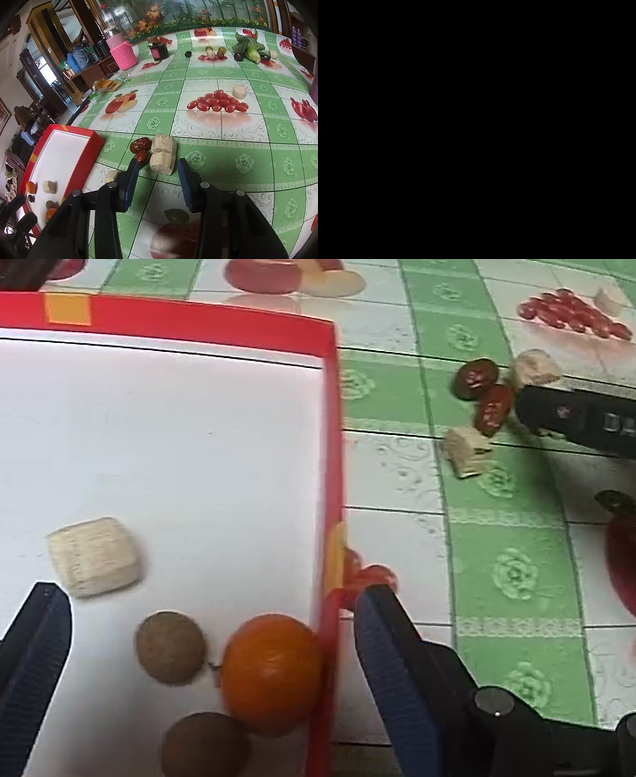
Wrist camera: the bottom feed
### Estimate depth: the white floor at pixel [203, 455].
8.8in from the camera.

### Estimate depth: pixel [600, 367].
11.9in from the camera.

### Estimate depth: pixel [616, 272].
15.2in from the camera.

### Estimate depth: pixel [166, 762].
5.6in from the camera.

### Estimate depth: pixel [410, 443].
9.9in from the camera.

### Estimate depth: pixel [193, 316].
9.7in from the camera.

